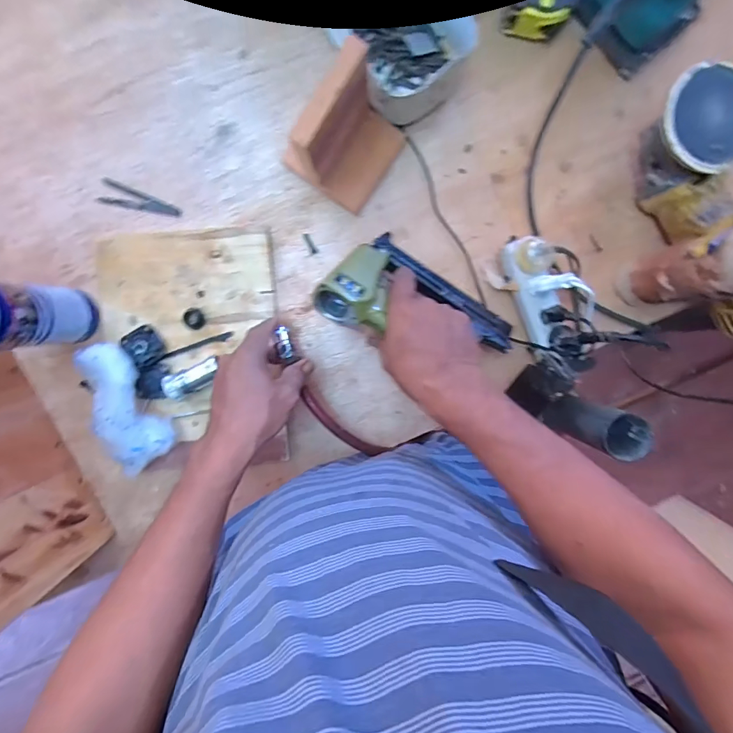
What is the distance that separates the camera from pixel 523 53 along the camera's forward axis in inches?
18.59

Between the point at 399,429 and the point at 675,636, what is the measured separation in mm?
315

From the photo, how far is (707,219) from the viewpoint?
433 mm

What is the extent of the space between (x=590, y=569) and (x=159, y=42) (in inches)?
26.01

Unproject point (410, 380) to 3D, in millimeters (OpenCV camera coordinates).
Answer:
(40, 12, 374)

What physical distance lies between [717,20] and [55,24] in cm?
74.7

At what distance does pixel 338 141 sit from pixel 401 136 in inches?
3.64

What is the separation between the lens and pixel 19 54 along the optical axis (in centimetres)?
46.2

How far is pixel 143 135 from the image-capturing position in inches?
18.87

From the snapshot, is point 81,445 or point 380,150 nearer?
point 380,150

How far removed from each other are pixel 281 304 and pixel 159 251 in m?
0.155

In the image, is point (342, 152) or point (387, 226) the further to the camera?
point (387, 226)

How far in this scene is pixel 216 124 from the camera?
478mm

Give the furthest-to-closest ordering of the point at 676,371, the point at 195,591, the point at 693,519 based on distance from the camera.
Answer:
the point at 676,371
the point at 693,519
the point at 195,591

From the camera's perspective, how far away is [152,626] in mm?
299

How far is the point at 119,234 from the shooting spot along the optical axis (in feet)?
1.611

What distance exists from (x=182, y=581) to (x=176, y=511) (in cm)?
5.2

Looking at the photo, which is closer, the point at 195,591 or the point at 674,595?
the point at 674,595

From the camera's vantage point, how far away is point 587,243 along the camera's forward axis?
49.9 centimetres

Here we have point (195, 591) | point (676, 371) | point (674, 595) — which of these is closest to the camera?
point (674, 595)

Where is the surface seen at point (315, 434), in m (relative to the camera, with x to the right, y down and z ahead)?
(-0.063, 0.083, 0.511)

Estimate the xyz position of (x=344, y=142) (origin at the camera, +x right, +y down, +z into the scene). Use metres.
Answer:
(-0.023, -0.232, 0.432)

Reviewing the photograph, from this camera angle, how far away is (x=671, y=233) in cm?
47.3
